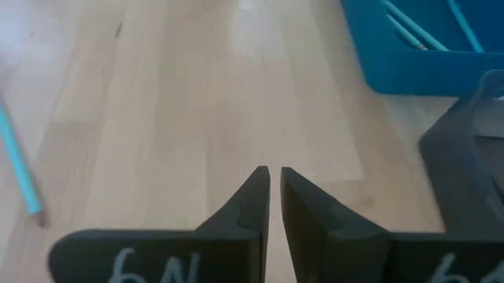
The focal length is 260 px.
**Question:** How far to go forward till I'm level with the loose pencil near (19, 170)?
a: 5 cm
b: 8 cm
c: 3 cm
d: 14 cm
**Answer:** b

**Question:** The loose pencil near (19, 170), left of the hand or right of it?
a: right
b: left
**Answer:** b

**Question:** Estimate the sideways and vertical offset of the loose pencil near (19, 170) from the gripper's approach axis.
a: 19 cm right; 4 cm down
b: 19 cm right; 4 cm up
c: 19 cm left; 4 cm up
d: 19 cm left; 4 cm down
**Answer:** d

